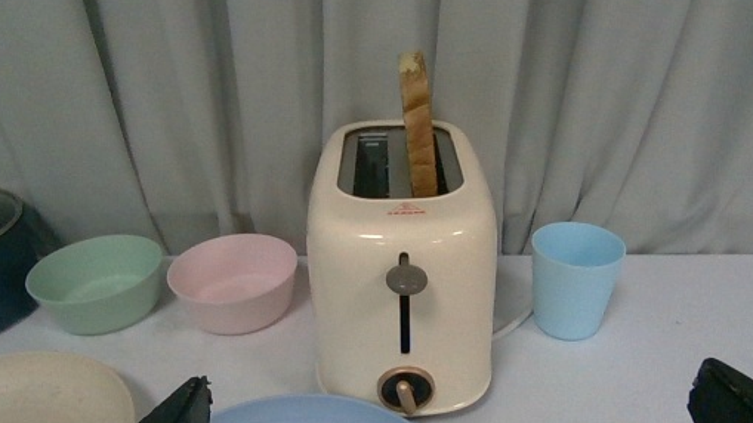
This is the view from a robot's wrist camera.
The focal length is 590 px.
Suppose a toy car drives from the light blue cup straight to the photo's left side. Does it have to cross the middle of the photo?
yes
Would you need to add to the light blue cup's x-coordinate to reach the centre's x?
no
